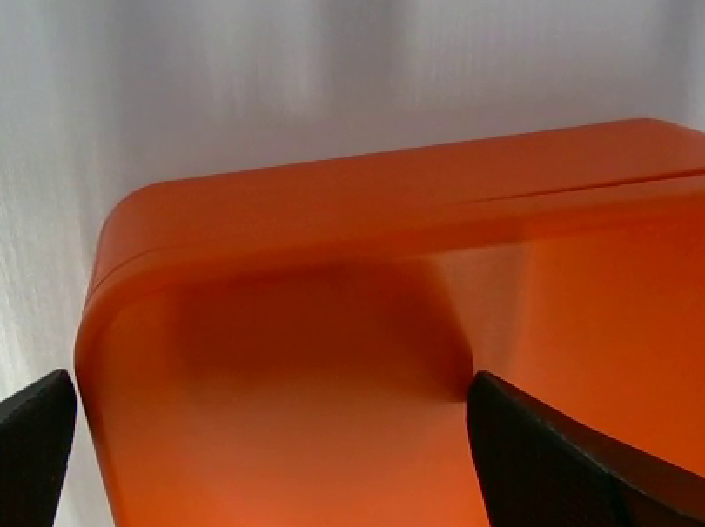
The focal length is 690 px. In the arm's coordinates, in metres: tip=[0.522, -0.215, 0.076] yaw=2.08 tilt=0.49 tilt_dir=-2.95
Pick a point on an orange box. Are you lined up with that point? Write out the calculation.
Orange box: pixel (289, 329)
Spot straight below the gripper: (270, 386)
Error right in the image ≈ 0.003 m
Error up in the image ≈ 0.018 m
Image right, in the arm's axes = (cos(yaw), sin(yaw)) = (cos(2.08), sin(2.08)) = (-0.487, 0.873)
Image up, in the arm's axes = (-sin(yaw), cos(yaw)) = (-0.873, -0.487)
Move = error right × image right + error up × image up = 0.003 × (-0.487, 0.873) + 0.018 × (-0.873, -0.487) = (-0.017, -0.006) m
Target = tip + move = (0.522, -0.215) + (-0.017, -0.006) = (0.505, -0.221) m
Distance to move = √((-0.017)² + (-0.006)²) = 0.018 m
Lined up (within 0.02 m)? 0.018 < 0.02, so yes
